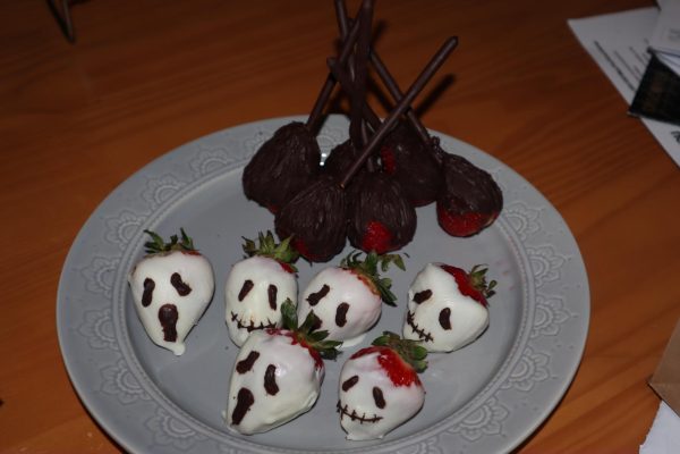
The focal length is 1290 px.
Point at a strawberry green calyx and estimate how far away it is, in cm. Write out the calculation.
Pixel: (373, 270)
Edges: (350, 253), (396, 296)
Apparent size = √((396 − 350)² + (296 − 253)²) = 63 px
Actual size ≈ 2.6 cm
Distance = focal length × actual size / apparent size = 1290 × 2.6 / 63 = 53.2 cm
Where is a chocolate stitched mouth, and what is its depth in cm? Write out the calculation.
Pixel: (356, 414)
Edges: (336, 406), (379, 420)
Apparent size = √((379 − 336)² + (420 − 406)²) = 45 px
Actual size ≈ 1.8 cm
Distance = focal length × actual size / apparent size = 1290 × 1.8 / 45 = 51.6 cm
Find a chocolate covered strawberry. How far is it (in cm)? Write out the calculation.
Pixel: (277, 375)
Edges: (237, 430), (314, 319)
Apparent size = √((314 − 237)² + (430 − 319)²) = 135 px
Actual size ≈ 5.3 cm
Distance = focal length × actual size / apparent size = 1290 × 5.3 / 135 = 50.6 cm
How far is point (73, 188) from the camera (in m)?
0.646
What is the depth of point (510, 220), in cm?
60.0
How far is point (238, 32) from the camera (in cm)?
74.7
